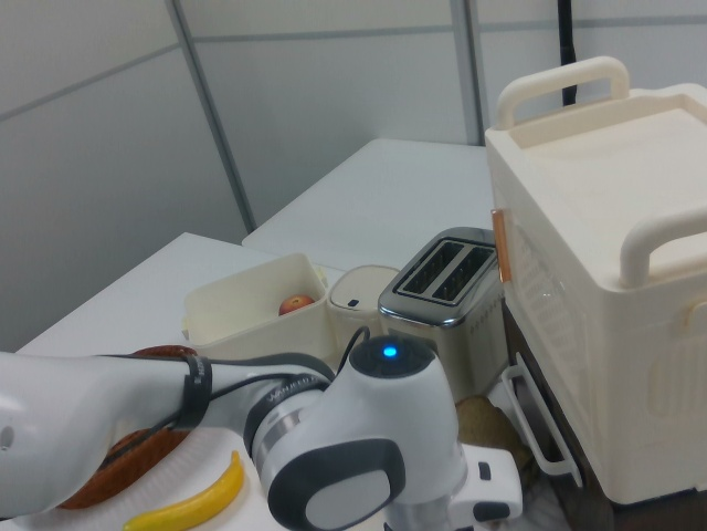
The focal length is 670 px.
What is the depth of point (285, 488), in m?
0.52
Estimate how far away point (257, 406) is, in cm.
59.6
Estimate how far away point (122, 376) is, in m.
0.52
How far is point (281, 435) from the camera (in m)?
0.55
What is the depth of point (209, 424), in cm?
60.9
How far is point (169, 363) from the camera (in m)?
0.58
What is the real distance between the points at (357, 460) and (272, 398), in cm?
10.5
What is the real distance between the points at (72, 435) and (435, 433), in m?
0.28
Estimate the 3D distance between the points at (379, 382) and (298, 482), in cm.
9.9
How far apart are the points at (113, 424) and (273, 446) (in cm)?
12.8
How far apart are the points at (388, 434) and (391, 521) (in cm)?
12.4
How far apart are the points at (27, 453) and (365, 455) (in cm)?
24.1
